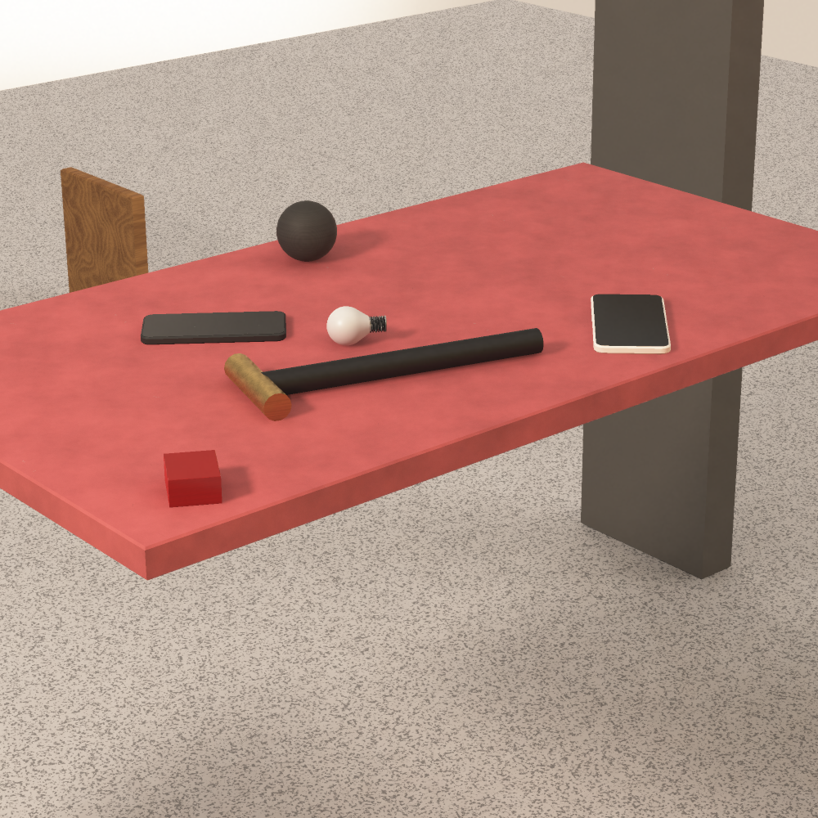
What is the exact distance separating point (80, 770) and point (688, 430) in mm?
1158

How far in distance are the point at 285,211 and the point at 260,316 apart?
0.206 metres

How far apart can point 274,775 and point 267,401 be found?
1246 mm

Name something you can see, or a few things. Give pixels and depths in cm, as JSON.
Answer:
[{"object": "hammer", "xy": [371, 367], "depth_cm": 194.5}, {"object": "phone", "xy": [213, 327], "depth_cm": 207.6}]

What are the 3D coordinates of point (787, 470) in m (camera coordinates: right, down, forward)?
(0.720, 0.118, 3.957)

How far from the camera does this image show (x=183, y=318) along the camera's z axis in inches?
82.72

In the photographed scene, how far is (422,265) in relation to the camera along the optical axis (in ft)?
7.470

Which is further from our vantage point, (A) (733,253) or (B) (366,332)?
(A) (733,253)

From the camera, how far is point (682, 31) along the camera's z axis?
128.08 inches

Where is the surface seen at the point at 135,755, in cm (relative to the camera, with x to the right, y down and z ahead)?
(-40.0, 50.7, 304.0)

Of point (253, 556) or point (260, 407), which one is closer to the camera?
point (260, 407)

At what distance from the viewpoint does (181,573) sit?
3579mm

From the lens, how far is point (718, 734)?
3.083 metres

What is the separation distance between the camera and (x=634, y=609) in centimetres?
344.7

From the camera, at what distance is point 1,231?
537.8 cm

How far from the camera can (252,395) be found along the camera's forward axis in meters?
1.891

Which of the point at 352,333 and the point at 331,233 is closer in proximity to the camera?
the point at 352,333

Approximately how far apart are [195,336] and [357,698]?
125.0 centimetres
